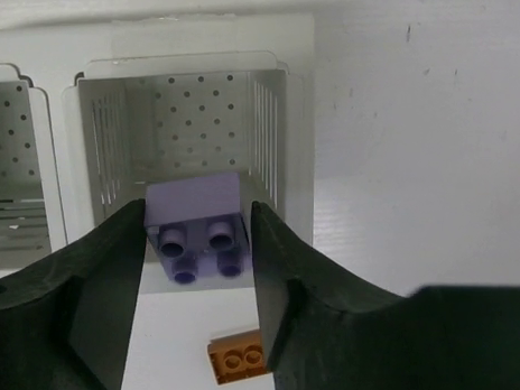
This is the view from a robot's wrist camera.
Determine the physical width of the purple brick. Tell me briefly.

Approximately 3.1 centimetres.

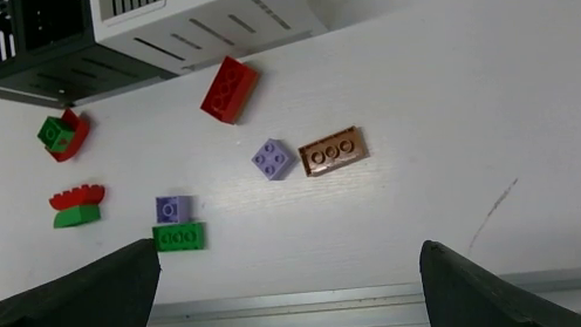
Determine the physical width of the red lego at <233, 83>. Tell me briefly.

Approximately 3.9 centimetres.

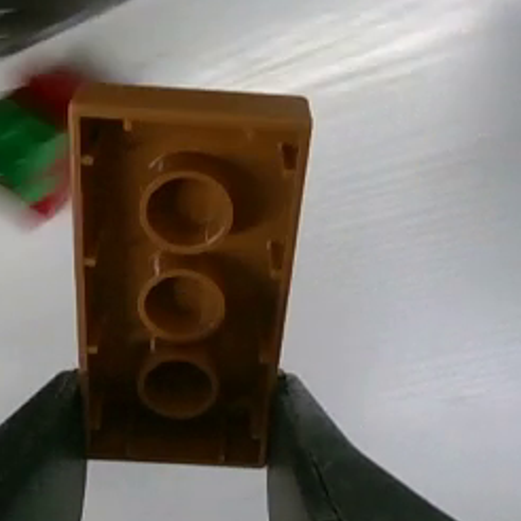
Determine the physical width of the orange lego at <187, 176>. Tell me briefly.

Approximately 3.2 centimetres.

